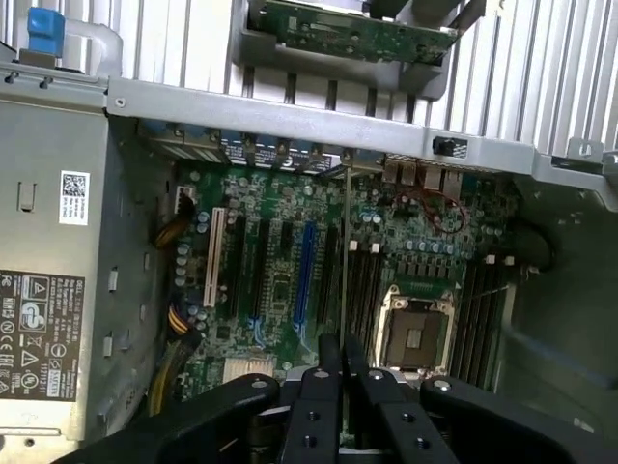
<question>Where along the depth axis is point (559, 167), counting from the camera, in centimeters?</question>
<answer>It's roughly 23.6 centimeters from the lens.</answer>
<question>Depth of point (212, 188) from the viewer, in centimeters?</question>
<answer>33.7 centimeters from the camera.</answer>
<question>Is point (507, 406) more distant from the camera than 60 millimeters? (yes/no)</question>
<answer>Yes</answer>
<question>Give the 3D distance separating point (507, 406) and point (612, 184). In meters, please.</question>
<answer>Straight line: 0.218 meters.</answer>
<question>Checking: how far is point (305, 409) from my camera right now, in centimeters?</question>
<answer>Around 8.8 centimeters.</answer>
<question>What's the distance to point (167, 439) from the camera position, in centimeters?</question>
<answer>Somewhere near 7.7 centimeters.</answer>
